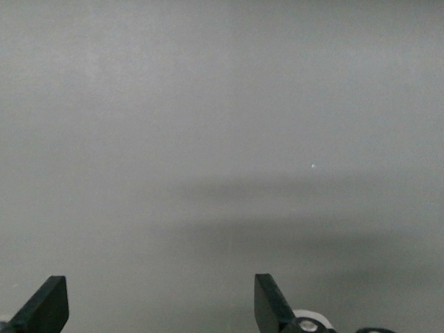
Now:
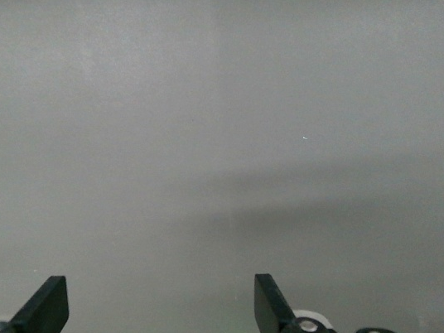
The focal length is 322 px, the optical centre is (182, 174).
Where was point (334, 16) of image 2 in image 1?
[353, 44]
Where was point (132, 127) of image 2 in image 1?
[134, 141]
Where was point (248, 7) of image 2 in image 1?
[266, 27]
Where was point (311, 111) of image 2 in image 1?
[323, 139]
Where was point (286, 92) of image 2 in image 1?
[298, 117]
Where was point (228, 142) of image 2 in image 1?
[234, 164]
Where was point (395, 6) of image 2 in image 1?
[415, 40]
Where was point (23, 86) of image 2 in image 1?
[21, 87]
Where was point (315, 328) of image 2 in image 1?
on the gripper
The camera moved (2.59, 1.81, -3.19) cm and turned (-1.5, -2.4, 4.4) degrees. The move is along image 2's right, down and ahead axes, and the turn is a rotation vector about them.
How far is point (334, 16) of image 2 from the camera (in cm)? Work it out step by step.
Match in image 1: (353, 44)
Lens distortion: small
With the camera's turn undone = (353, 44) rotated by (1.5, 2.4, -4.4) degrees = (362, 17)
Disparity in x = 362 − 334 = 28 px
Pixels from centre = 362 − 182 = 180 px
Depth = (focal length × move right − pixels from centre × move ahead) ÷ disparity = (322 × 2.59 − 180 × (-3.19)) ÷ 28 = (833.98 − (-574.2)) ÷ 28 = 1408.18 ÷ 28 = 50.3 cm
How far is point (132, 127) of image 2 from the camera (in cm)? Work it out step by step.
Match in image 1: (134, 141)
Lens distortion: small
With the camera's turn undone = (134, 141) rotated by (1.5, 2.4, -4.4) degrees = (145, 136)
Disparity in x = 145 − 132 = 13 px
Pixels from centre = 145 − 182 = -37 px
Depth = (focal length × move right − pixels from centre × move ahead) ÷ disparity = (322 × 2.59 − (-37) × (-3.19)) ÷ 13 = (833.98 − 118.03) ÷ 13 = 715.95 ÷ 13 = 55.1 cm
